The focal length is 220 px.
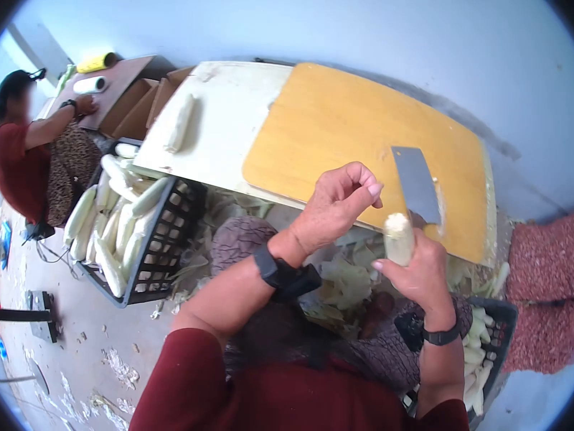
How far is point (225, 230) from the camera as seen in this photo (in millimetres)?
310

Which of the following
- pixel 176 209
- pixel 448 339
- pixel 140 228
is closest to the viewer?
pixel 448 339

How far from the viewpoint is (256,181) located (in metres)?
0.405

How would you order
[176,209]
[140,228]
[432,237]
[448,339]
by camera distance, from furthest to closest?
[176,209], [140,228], [432,237], [448,339]

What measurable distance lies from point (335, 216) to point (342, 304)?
43.3 centimetres

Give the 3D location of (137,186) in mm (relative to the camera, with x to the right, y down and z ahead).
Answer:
(-425, -82, 522)

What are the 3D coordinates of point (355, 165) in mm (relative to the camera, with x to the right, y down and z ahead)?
(77, -56, 234)

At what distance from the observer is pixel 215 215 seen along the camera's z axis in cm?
72.4

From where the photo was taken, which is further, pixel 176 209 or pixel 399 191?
pixel 176 209

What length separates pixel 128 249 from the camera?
0.482 m

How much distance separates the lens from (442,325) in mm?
215

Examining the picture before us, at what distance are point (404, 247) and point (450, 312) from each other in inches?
4.88

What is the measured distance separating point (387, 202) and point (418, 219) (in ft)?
0.240

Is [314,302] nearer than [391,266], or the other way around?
[391,266]

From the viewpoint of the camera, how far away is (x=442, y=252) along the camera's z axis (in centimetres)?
24.0

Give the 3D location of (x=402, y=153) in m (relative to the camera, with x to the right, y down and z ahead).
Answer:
(0.258, -0.139, 0.431)

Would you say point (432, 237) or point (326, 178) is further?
point (432, 237)

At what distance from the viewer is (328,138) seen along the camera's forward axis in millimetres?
430

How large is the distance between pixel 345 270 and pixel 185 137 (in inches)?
22.49

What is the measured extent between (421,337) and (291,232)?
0.819 ft

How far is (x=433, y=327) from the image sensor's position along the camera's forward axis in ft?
0.729

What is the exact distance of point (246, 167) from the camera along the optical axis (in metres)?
0.415

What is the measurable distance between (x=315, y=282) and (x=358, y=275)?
0.385 m
